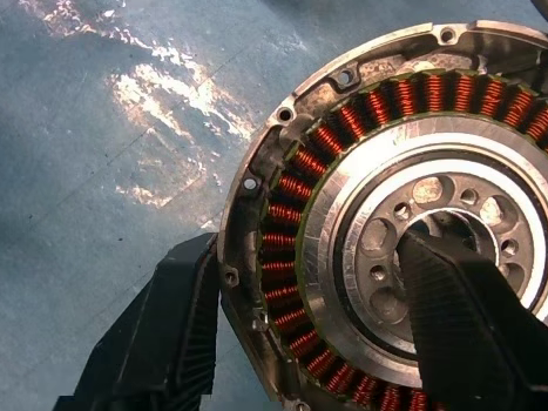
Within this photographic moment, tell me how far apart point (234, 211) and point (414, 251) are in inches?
1.54

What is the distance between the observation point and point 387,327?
0.345ft

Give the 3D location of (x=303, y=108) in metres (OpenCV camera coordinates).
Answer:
(0.006, -0.022, 0.104)

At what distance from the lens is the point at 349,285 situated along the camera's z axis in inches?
4.10

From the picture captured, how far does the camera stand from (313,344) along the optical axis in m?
0.106

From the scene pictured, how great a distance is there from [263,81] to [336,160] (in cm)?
5.5

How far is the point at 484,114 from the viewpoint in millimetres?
104

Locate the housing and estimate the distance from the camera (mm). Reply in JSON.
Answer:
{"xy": [360, 235], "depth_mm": 103}

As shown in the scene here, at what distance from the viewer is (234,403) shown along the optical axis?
0.416 ft

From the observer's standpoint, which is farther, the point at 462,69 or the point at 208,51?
the point at 208,51

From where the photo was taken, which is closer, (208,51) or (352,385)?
(352,385)

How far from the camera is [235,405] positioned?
127 millimetres

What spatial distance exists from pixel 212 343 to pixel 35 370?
3.12 inches

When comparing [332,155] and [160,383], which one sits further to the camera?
[332,155]

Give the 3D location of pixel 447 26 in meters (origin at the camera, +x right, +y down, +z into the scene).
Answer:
(0.036, -0.037, 0.097)

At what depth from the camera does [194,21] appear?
15.1cm

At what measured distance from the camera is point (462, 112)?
0.104m

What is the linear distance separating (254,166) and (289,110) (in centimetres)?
1.4
